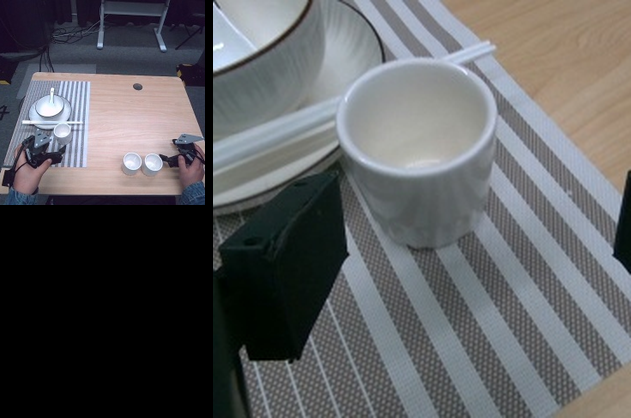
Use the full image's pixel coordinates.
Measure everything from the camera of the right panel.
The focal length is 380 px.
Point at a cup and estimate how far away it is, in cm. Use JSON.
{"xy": [417, 147], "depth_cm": 20.0}
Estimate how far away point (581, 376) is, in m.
0.163
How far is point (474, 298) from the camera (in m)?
0.181
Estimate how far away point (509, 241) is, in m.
0.197
